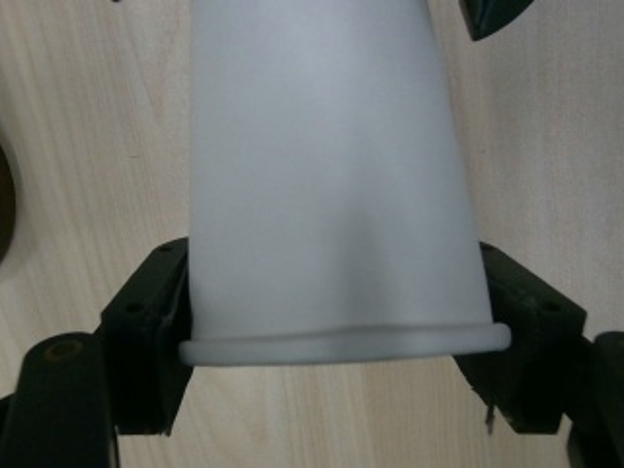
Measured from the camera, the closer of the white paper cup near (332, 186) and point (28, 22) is the white paper cup near (332, 186).
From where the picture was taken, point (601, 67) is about 6.3 inches away.
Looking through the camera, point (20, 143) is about 7.2 inches away.
